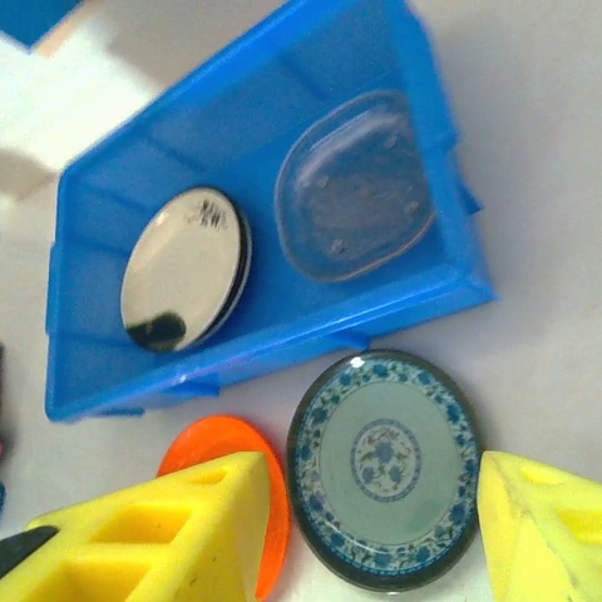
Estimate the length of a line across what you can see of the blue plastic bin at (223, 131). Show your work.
Physical size ≈ 24.0 cm
Opposite edges: (189, 75), (281, 367)
Size in the image = √((281 − 189)² + (367 − 75)²) = 306 px
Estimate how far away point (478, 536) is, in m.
0.292
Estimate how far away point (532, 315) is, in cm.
30.7
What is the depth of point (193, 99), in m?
0.399
